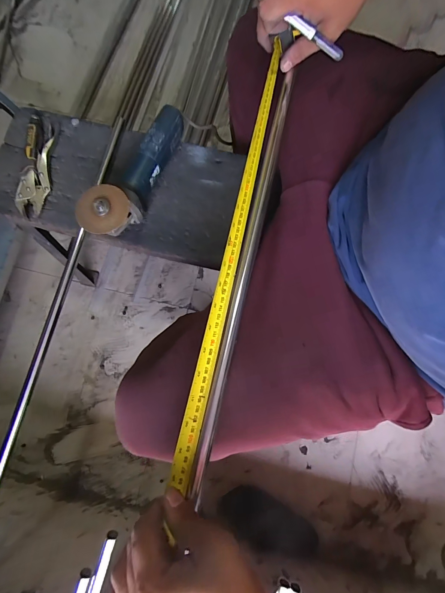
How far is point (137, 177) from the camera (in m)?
0.52
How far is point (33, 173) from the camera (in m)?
0.58
